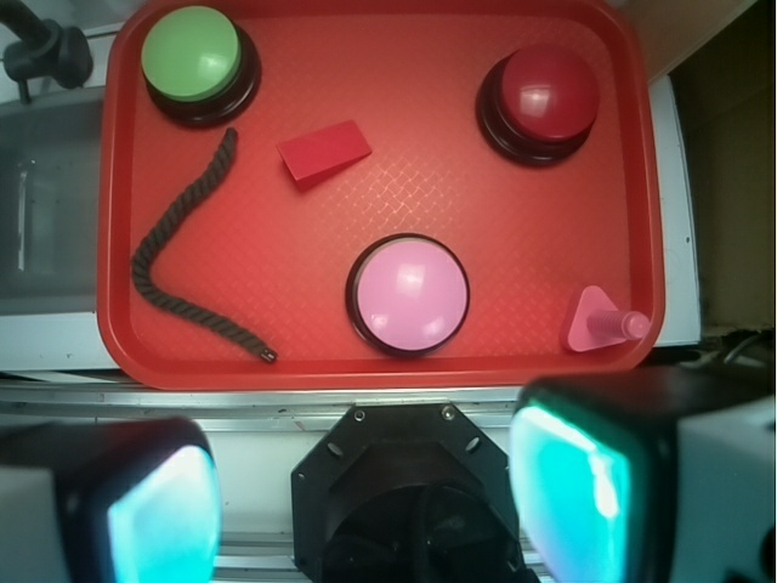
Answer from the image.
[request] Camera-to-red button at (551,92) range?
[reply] It's 26.6 cm away.
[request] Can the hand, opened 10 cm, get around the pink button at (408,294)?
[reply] yep
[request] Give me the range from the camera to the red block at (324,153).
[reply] The red block at (324,153) sits about 27.9 cm away.
